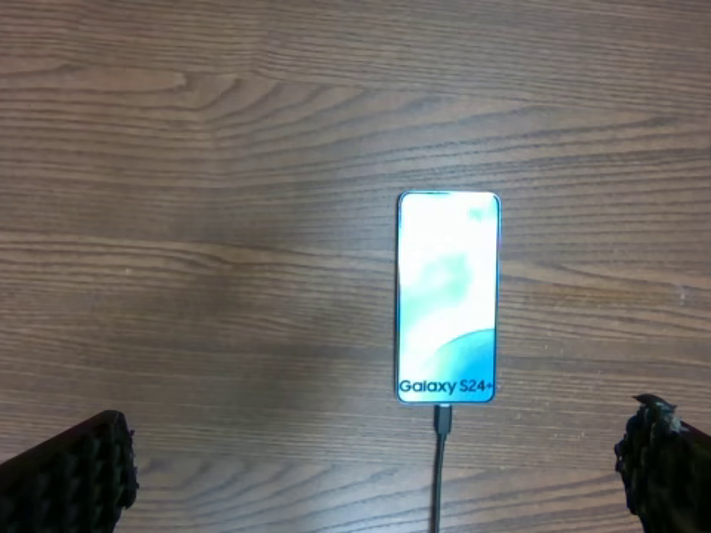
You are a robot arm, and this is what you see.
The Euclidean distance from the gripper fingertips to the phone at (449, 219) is 276 millimetres.
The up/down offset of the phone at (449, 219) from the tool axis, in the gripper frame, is 52 millimetres down.
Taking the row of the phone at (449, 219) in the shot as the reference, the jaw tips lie below it.
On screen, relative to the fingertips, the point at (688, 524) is lower.
